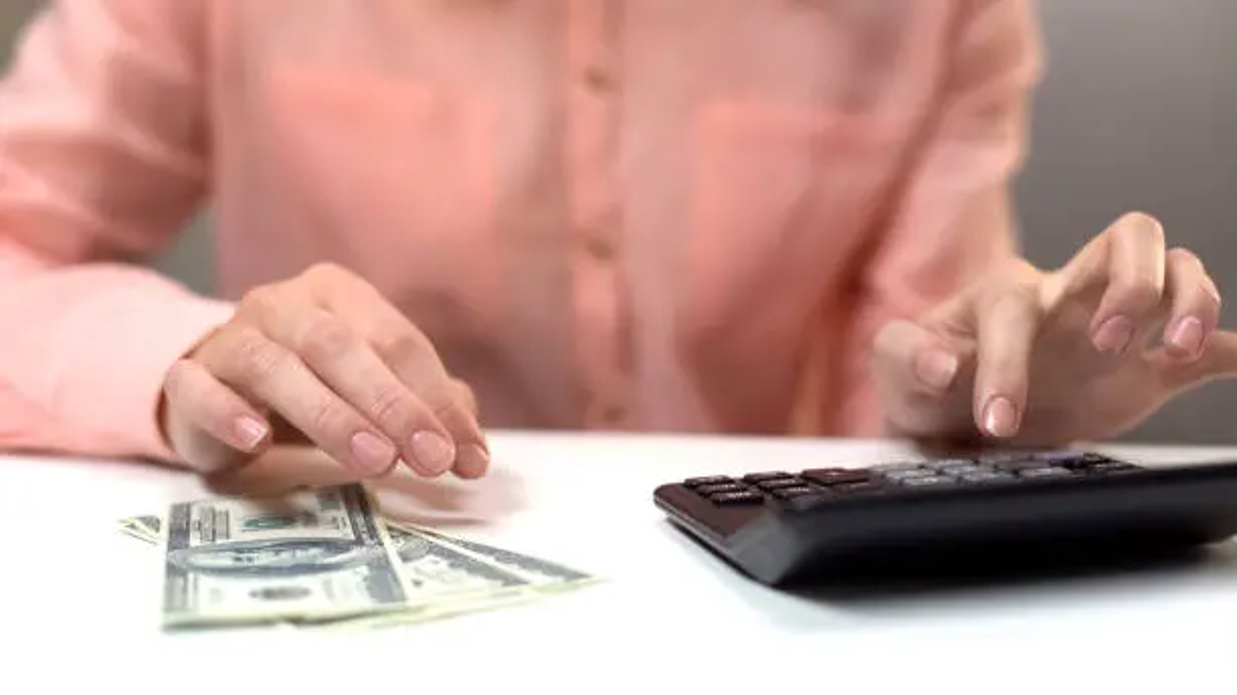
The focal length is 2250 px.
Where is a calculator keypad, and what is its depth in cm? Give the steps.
Location: (898, 479)
Edge pixels: (688, 487), (1136, 467)
Size in pixels = √((1136 - 688)² + (487 - 467)²) = 448 px
Actual size ≈ 13.0 cm
Distance from the camera = focal length · actual size / size in pixels = 2250 · 13.0 / 448 = 65.3 cm
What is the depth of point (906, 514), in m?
0.576
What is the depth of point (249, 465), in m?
0.769
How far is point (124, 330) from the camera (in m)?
0.821
